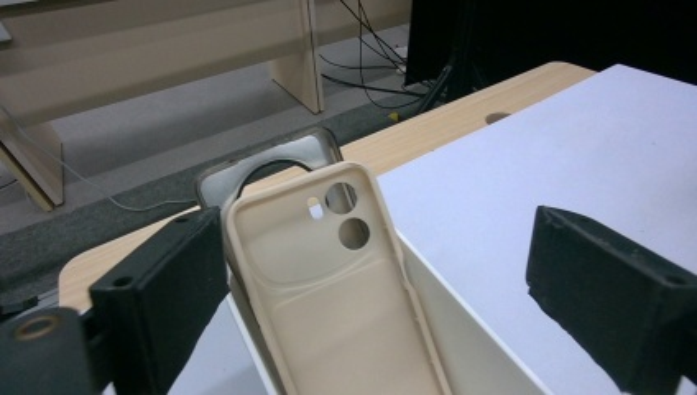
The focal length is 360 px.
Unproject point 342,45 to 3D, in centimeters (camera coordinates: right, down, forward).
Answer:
(-3.6, -99.4, 232.1)

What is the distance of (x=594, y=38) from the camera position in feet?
3.475

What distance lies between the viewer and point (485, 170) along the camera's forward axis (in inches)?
15.43

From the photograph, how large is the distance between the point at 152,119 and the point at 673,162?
210.7 centimetres

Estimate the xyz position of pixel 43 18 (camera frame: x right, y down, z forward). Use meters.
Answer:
(-0.948, -0.557, 1.104)

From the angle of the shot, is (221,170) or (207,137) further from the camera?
(207,137)

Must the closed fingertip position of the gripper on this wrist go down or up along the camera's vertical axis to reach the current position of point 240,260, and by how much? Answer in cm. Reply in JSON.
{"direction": "down", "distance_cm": 2.3}

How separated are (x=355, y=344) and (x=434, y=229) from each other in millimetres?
167

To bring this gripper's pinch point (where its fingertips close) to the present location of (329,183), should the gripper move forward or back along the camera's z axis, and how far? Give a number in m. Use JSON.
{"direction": "forward", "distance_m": 0.079}

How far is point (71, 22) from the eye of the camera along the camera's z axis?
44.81 inches

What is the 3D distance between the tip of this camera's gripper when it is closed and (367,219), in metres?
0.085

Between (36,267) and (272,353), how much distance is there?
148.0 centimetres

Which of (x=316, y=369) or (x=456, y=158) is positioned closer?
(x=316, y=369)

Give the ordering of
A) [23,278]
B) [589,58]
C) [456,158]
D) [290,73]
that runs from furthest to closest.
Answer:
[290,73], [23,278], [589,58], [456,158]

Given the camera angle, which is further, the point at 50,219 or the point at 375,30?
the point at 375,30

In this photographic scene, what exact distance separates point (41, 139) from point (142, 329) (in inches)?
79.01

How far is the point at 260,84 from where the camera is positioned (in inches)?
83.22

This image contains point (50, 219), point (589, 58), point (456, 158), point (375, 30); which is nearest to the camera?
point (456, 158)

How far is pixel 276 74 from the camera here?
2.035 m

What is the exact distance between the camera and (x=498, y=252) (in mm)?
309

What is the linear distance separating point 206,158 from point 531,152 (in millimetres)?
1468

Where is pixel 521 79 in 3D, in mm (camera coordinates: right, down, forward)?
(287, -195, 586)

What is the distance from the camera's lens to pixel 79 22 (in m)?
1.149

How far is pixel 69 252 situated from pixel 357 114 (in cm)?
130.7

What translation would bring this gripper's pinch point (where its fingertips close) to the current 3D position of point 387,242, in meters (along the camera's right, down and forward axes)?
(0.012, 0.018, 0.087)

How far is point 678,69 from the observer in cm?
92.6

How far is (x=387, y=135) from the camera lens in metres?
0.486
